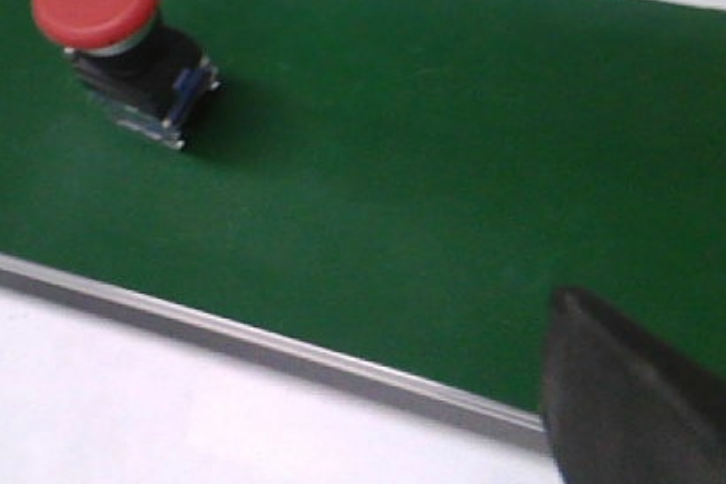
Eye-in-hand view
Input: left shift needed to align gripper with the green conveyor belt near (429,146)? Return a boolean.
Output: false
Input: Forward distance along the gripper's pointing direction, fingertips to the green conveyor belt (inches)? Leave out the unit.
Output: 6.8
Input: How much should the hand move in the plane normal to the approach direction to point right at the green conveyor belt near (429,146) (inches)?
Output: right by 2.2 / down by 1.5
